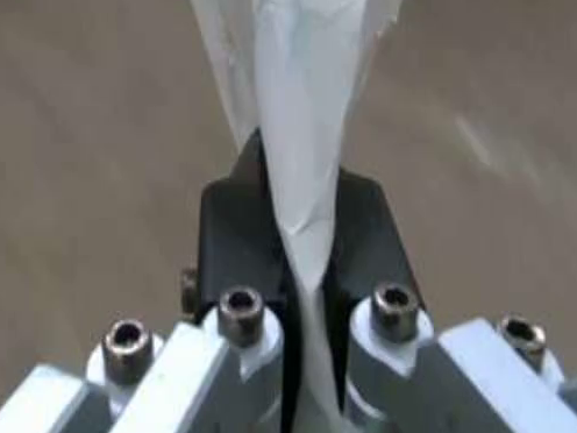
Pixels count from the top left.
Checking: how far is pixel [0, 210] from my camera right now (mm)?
872 mm

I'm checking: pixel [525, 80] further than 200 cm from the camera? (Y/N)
N

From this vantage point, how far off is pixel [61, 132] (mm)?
1022 mm

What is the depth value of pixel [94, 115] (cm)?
105 cm

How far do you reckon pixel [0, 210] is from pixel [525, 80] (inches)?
34 in

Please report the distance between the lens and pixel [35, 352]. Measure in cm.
67 cm

